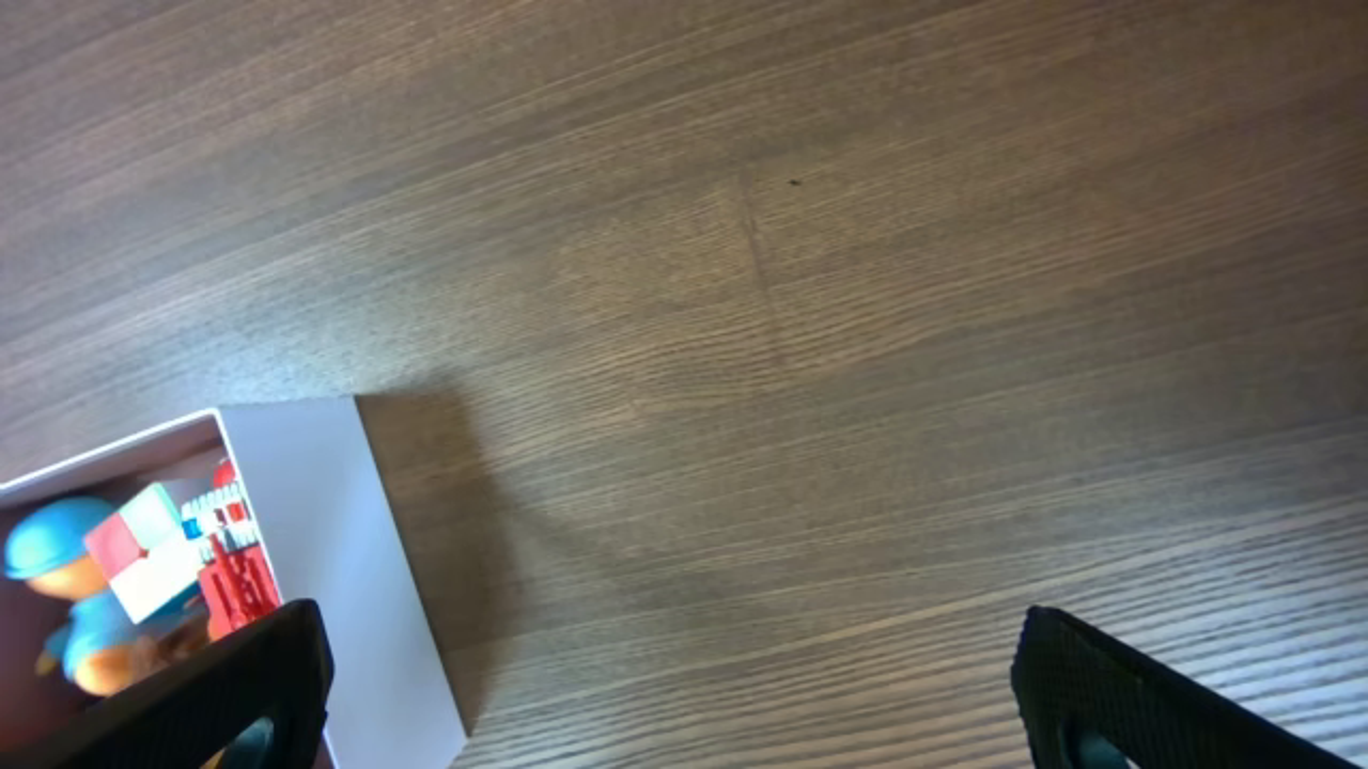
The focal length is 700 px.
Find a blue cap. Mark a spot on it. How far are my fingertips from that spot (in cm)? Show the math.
Where the fingertips would meet: at (676, 636), depth ≈ 9.5 cm
Blue cap: at (45, 545), depth ≈ 32.9 cm
Forward = object depth - fingertip depth = 32.9 - 9.5 = 23.4 cm
Right of the fingertips ≈ -30.3 cm
Down from the fingertips ≈ 4.4 cm
Straight-line distance = sqrt(forward^2 + right^2 + down^2) = sqrt(23.4^2 + (-30.3)^2 + 4.4^2) = 38.5 cm
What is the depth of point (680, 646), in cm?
33.9
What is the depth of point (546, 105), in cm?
34.1
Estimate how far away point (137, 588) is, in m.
0.322
